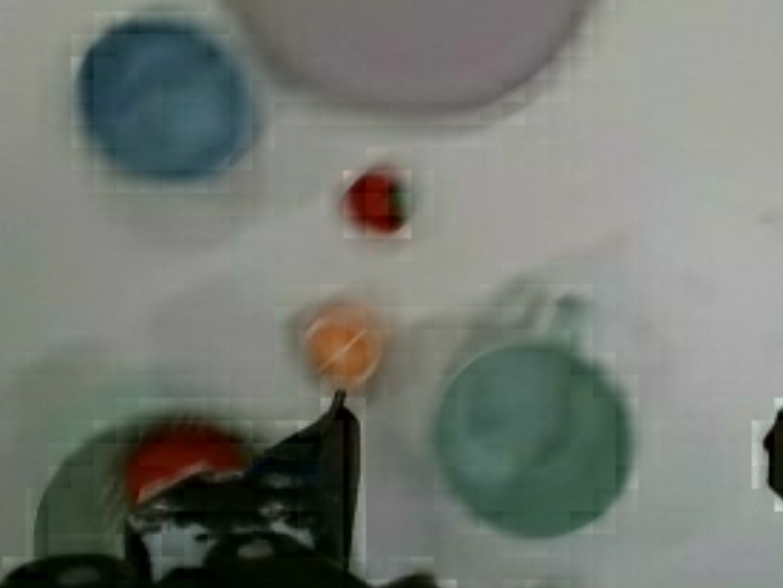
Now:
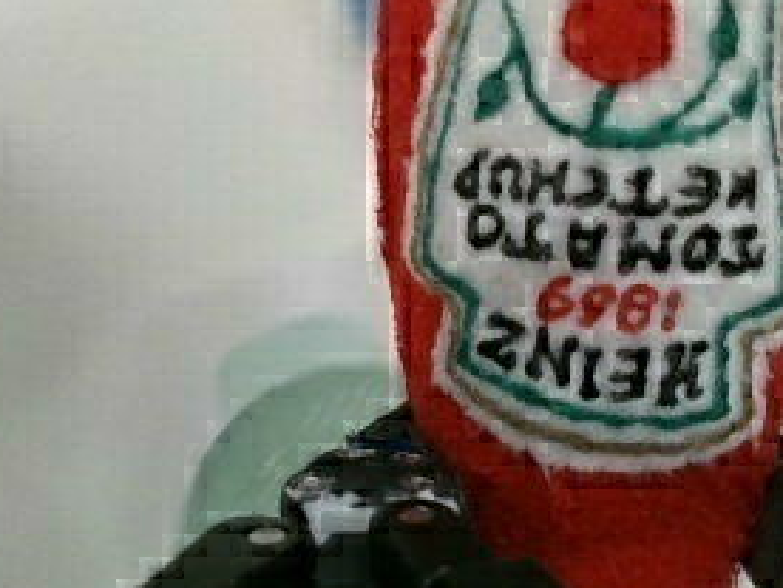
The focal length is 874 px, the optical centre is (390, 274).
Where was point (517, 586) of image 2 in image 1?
on the gripper
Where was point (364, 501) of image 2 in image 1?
on the gripper
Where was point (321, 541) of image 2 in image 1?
on the gripper
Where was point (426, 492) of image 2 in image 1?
on the gripper
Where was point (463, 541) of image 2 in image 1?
on the gripper
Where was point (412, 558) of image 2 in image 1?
on the gripper
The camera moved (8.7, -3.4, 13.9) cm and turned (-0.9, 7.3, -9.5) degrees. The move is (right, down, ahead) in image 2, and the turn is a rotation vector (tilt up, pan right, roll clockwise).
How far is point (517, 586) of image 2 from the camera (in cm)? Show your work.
Match in image 1: it moves with the camera, so can't triangulate
Depth by eye ≈ 8.6 cm
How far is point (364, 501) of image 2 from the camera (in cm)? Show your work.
Match in image 1: it moves with the camera, so can't triangulate
Depth by eye ≈ 11.8 cm
